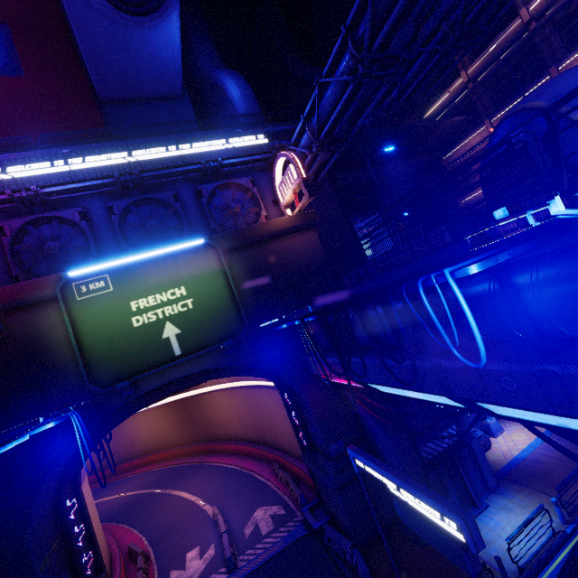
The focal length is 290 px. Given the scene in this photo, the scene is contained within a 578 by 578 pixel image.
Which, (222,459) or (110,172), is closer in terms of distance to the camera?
(110,172)

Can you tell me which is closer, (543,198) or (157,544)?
(543,198)

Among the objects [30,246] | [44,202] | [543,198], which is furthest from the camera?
[44,202]

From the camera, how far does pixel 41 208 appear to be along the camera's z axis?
668 inches

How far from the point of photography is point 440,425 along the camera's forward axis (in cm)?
1634

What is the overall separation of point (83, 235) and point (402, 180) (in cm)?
2893

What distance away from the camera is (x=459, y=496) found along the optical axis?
15.1m

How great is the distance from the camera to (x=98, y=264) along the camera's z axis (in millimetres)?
13430

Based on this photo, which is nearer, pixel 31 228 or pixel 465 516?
pixel 465 516

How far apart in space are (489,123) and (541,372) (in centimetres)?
2726

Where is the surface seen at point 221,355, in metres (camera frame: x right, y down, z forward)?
(-3.61, 3.56, 15.51)

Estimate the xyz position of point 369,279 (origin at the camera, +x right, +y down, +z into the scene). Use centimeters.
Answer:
(242, -28, 866)

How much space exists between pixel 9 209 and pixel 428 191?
2063 centimetres

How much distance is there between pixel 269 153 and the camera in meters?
20.6

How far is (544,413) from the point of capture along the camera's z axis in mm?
5508

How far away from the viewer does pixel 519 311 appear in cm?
530

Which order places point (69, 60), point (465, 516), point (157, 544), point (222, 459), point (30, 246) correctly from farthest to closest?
point (222, 459) → point (69, 60) → point (157, 544) → point (30, 246) → point (465, 516)

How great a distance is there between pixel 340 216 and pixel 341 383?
44.5 feet

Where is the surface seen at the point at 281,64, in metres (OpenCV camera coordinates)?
(-0.90, -26.40, 34.00)

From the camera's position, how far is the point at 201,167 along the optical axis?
60.7 feet

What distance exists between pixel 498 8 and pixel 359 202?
57.1ft

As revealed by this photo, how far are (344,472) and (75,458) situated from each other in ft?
45.8

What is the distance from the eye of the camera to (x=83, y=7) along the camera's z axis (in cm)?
1916
